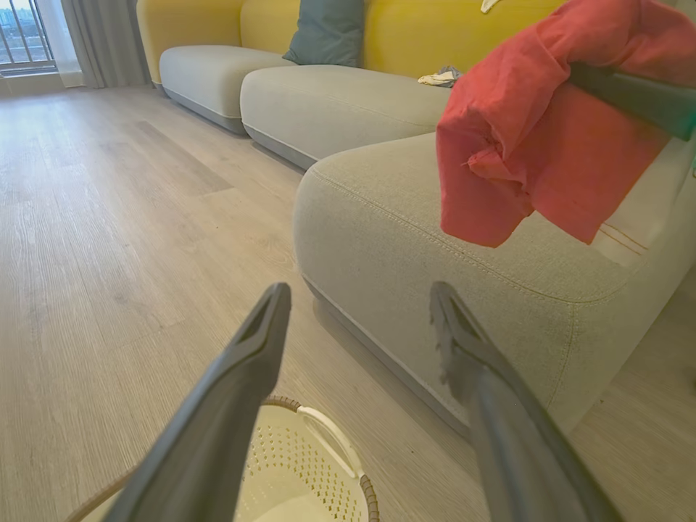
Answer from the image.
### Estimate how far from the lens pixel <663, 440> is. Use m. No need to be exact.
Somewhere near 0.57 m.

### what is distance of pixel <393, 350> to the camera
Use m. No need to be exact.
0.55 m, roughly.

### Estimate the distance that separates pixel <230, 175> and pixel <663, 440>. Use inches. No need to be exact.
Straight line: 59 in.

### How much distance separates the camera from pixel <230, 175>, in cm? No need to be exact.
About 145 cm from the camera.

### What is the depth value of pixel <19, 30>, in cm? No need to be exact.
That's 247 cm.

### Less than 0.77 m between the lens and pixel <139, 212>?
no

